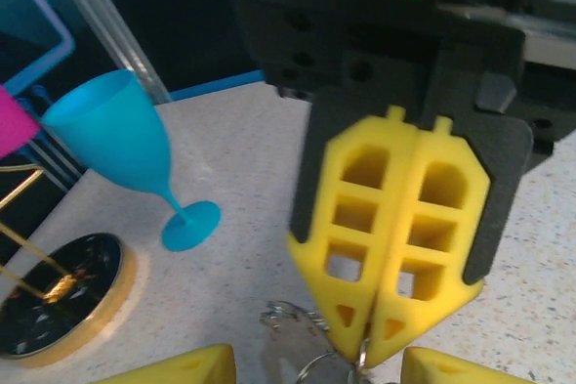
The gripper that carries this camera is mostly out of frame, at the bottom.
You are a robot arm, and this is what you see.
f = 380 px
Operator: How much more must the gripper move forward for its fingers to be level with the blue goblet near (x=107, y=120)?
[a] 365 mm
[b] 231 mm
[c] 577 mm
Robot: b
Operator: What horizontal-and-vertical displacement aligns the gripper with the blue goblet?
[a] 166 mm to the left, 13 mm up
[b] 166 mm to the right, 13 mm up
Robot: a
